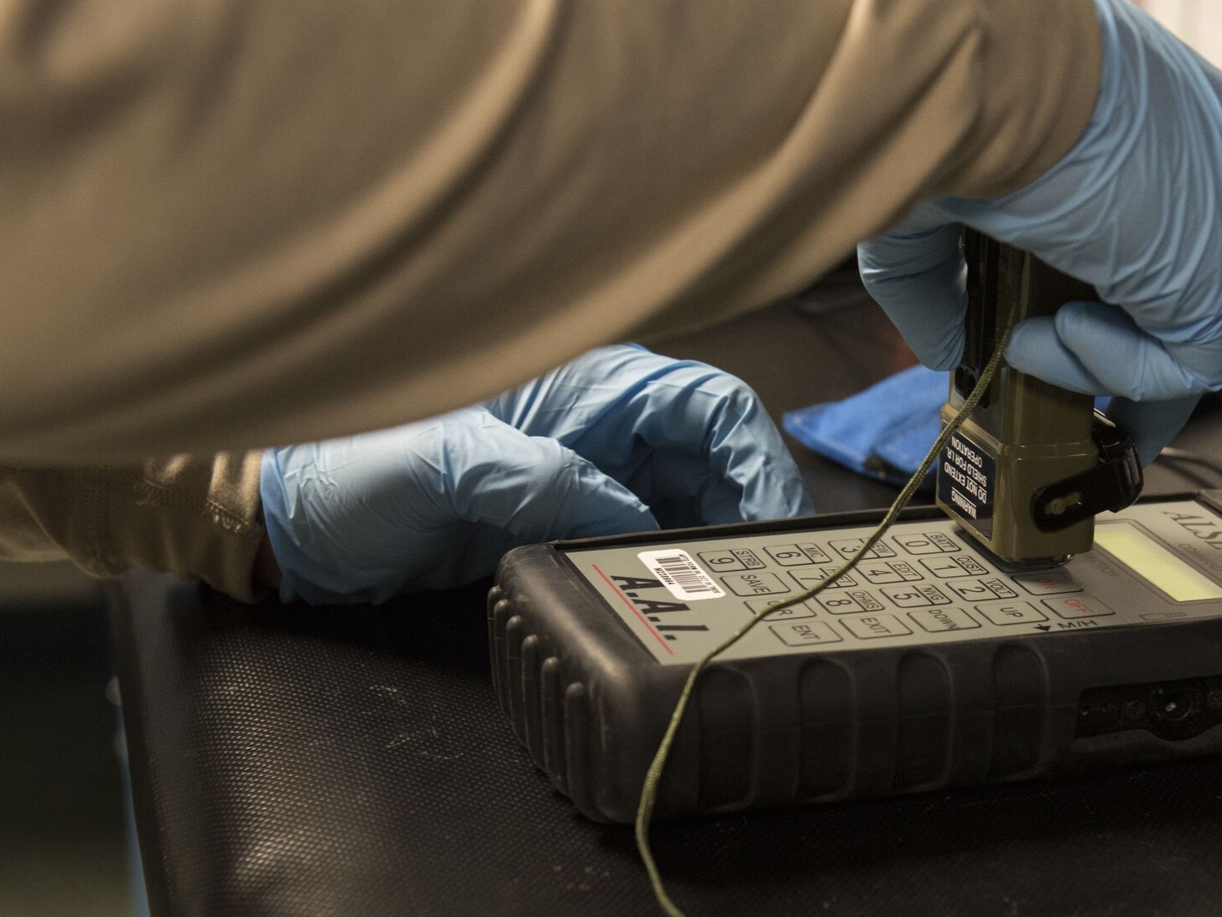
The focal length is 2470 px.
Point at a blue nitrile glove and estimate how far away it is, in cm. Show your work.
Location: (522, 477)
Endpoints: (269, 533), (770, 426)
Span in the image = sqrt((770 - 269)^2 + (533 - 426)^2) = 512 px
Actual span: about 15.4 cm
Distance = focal length * actual span / span in the image = 2470 * 15.4 / 512 = 74.3 cm
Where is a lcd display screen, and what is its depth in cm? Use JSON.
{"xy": [1155, 563], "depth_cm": 69.5}
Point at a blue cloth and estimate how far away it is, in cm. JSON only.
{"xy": [917, 398], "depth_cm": 85.3}
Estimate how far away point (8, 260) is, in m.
0.509
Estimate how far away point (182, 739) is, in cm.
68.3
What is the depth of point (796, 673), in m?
0.632
